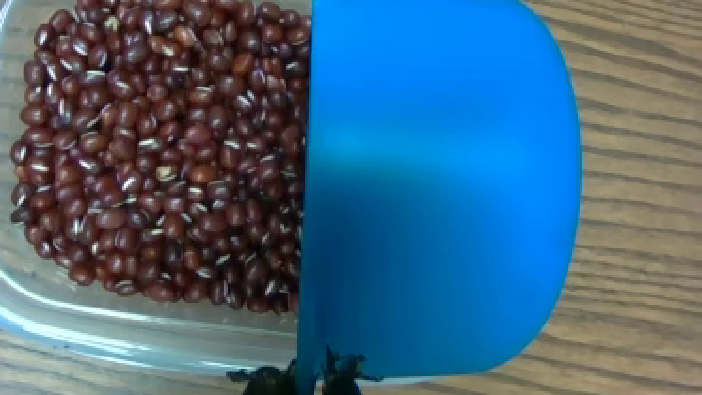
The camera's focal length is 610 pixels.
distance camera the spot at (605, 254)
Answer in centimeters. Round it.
Approximately 26 cm
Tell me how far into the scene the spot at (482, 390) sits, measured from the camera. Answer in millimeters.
Approximately 243 mm
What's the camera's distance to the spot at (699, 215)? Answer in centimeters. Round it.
Approximately 26 cm
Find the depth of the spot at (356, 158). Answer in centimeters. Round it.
Approximately 10 cm
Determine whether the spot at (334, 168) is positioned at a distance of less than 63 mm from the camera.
No
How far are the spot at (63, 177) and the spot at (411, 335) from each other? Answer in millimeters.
Approximately 115 mm
